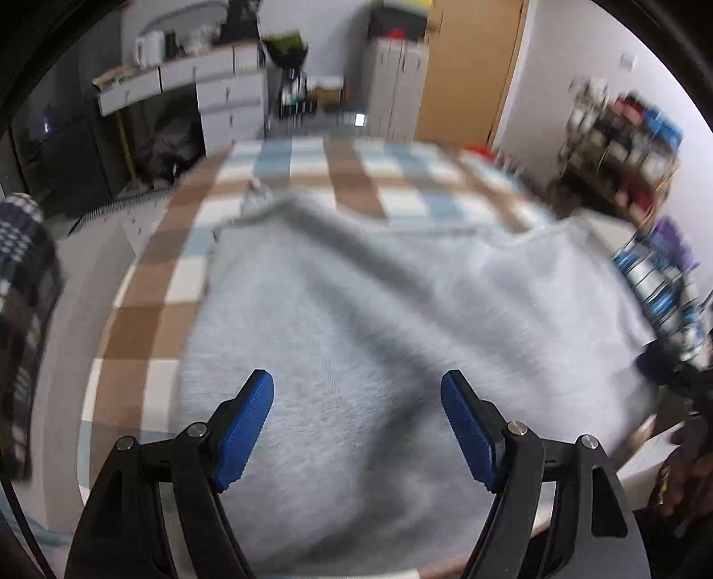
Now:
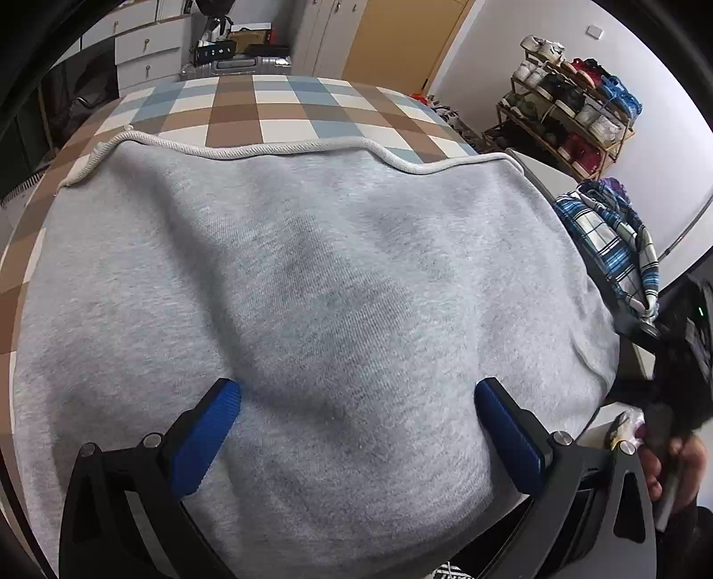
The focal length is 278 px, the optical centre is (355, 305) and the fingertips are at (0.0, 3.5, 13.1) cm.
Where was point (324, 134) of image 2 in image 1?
[432, 208]
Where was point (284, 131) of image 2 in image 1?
[400, 204]
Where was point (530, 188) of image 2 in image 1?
[590, 249]
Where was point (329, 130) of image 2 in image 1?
[434, 205]
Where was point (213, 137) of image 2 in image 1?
[344, 204]
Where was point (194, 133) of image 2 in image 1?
[323, 195]
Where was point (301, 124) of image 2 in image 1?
[411, 198]
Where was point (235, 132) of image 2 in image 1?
[360, 202]
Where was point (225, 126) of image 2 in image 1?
[351, 194]
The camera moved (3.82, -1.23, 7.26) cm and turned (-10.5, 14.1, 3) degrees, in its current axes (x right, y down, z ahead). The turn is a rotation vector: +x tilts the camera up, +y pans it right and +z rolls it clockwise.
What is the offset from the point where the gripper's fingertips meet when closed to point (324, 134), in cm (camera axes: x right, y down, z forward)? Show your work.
Same point in image 1: (432, 208)
Lens distortion: too large to triangulate
Depth ≈ 23.6 cm
Right of the camera ≈ -3.2 cm
Down from the camera ≈ -17.0 cm
From the fingertips = (right, down, depth) - fingertips = (-3.2, -17.0, 23.6) - (0.0, 3.5, 13.1) = (-3.2, -20.5, 10.5) cm
Between the fingers? no
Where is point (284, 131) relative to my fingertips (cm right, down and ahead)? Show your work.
Same point in image 1: (400, 204)
Lens distortion: too large to triangulate
Depth ≈ 22.2 cm
Right of the camera ≈ -6.9 cm
Down from the camera ≈ -16.8 cm
From the fingertips = (right, down, depth) - fingertips = (-6.9, -16.8, 22.2) - (0.0, 3.5, 13.1) = (-6.9, -20.3, 9.1) cm
Between the fingers? no
